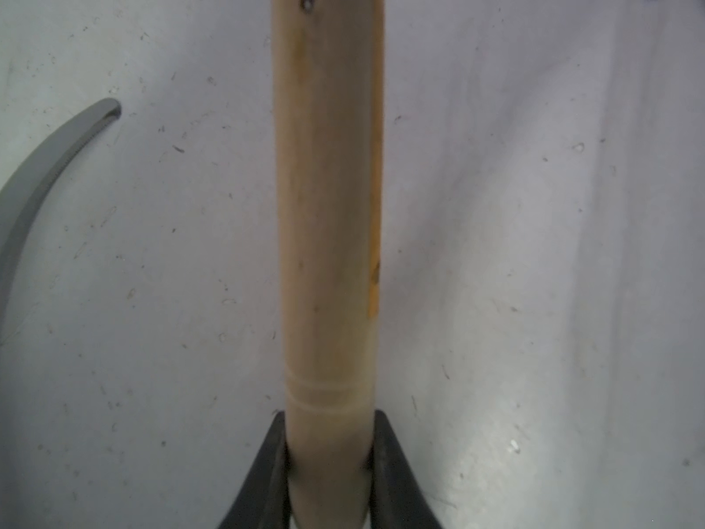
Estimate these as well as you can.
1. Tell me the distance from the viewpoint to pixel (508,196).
11.1 centimeters
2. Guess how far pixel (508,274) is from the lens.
10.8 centimeters
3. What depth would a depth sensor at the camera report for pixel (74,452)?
10.2 centimeters
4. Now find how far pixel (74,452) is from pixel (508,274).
16.7 centimeters
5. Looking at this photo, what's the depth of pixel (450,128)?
11.4 centimeters
